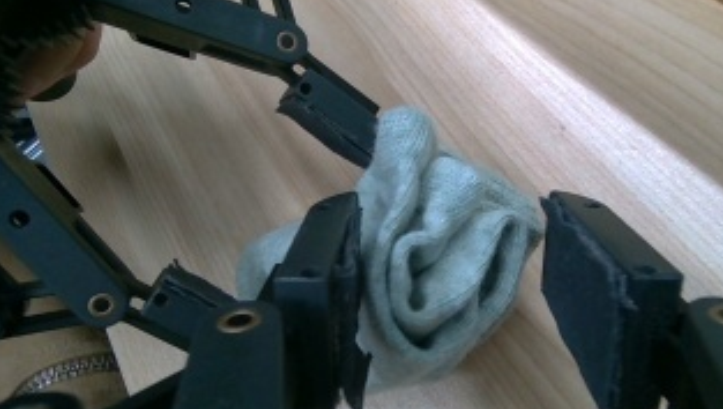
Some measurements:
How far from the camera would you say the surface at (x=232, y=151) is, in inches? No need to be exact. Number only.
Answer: 7
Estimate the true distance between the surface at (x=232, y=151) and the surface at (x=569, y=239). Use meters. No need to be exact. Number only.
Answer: 0.14
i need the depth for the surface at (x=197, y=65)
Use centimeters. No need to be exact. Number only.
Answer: 21
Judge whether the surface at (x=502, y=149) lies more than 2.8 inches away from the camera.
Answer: Yes.
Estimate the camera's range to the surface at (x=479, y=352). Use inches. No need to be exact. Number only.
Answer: 5
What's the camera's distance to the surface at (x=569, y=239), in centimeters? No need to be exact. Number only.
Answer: 8
